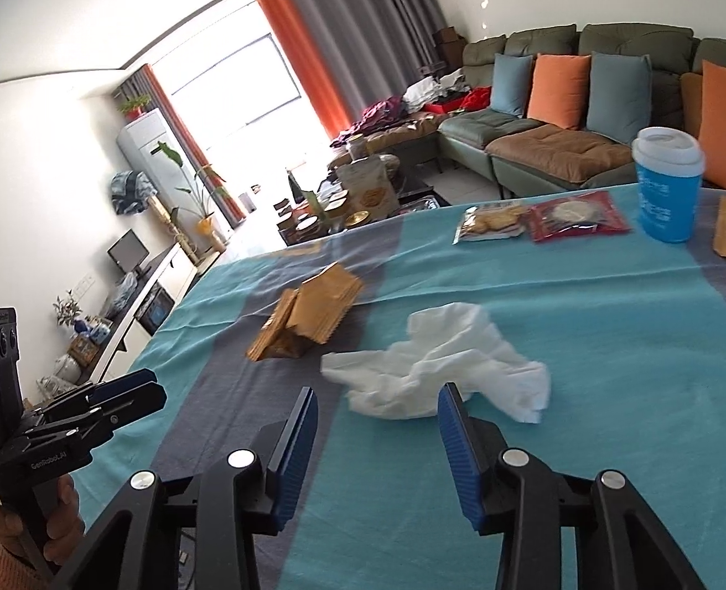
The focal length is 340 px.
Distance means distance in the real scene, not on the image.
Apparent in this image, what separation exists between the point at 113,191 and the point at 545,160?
130.99 inches

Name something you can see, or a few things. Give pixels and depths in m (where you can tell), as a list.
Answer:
- crumpled white tissue (446, 366): 0.166 m
- blue paper cup (667, 186)
- cracker packet (490, 222): 0.266 m
- red packet (579, 215): 0.233 m
- crumpled gold foil wrapper (310, 311): 0.227 m

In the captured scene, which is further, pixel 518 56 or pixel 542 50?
pixel 518 56

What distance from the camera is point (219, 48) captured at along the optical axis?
2825 millimetres

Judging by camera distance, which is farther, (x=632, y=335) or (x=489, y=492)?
(x=632, y=335)

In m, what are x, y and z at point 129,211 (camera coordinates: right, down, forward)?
(-2.202, -0.815, 2.591)

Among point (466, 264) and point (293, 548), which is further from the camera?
point (466, 264)

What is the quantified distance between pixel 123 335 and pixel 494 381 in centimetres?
223.6

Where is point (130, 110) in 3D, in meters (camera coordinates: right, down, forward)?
(-2.442, -1.963, 2.563)

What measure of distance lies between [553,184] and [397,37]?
9.421 feet

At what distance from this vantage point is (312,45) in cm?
276.1

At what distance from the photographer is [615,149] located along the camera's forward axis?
910 millimetres

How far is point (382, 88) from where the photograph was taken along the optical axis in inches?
122.49

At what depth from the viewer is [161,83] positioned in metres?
2.88

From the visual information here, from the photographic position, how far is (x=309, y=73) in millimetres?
2930

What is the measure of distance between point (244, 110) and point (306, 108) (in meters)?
0.72

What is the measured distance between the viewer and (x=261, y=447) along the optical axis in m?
0.08

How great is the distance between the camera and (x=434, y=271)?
261 millimetres
